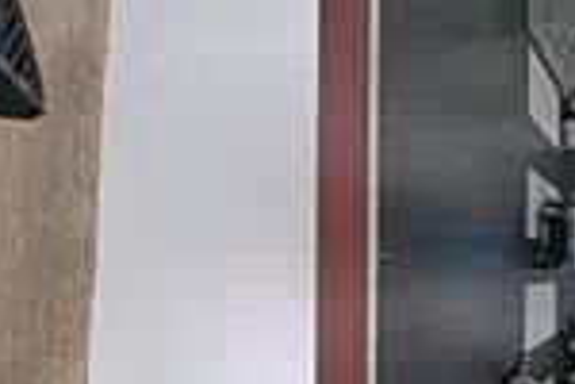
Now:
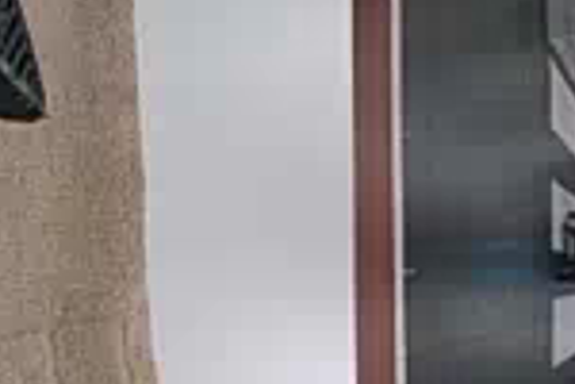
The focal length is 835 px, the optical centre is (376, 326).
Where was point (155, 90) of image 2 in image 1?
[125, 83]
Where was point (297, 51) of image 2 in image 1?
[266, 45]
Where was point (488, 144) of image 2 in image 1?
[465, 130]
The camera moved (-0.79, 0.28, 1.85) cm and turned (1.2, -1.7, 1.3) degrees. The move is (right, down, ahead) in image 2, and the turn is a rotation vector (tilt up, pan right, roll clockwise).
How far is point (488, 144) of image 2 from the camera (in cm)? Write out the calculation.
Same point in image 1: (465, 130)
Lens distortion: small
Corrected for the turn = (465, 130) rotated by (-1.2, 1.7, -1.3) degrees = (485, 145)
Shift in x = 485 - 488 = -3 px, too small to triangulate
Estimated depth ~ 451.8 cm
